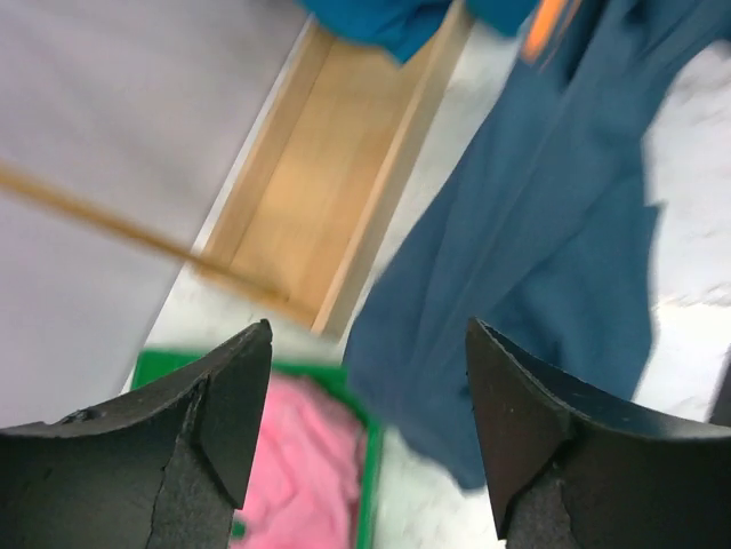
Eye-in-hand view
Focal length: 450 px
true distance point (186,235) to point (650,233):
25.3 in
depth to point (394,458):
20.1 in
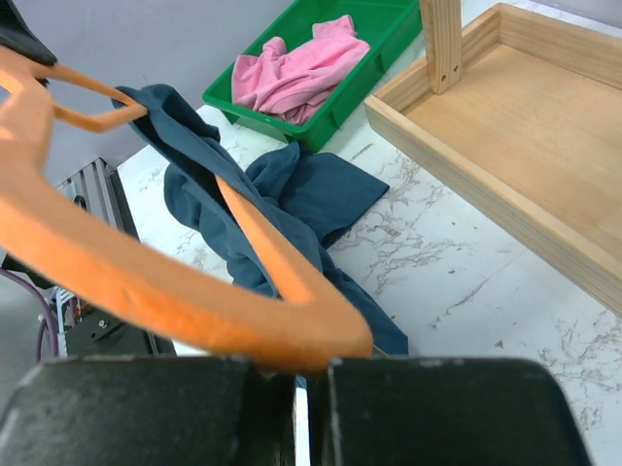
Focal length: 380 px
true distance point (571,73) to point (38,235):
23.2 in
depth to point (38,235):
2.6 in
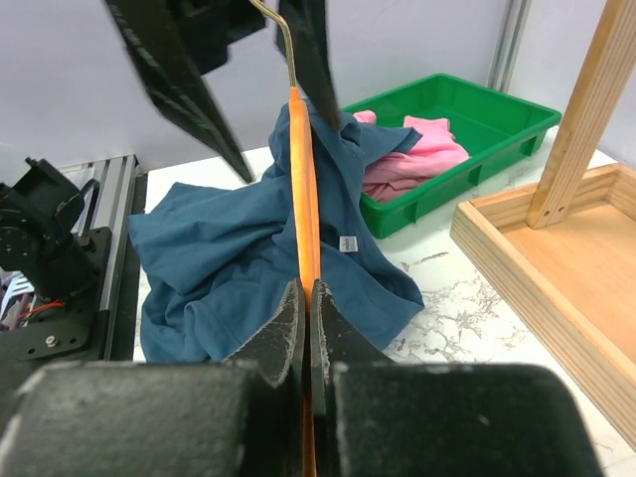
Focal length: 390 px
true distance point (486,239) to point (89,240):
19.3 in
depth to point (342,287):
13.3 in
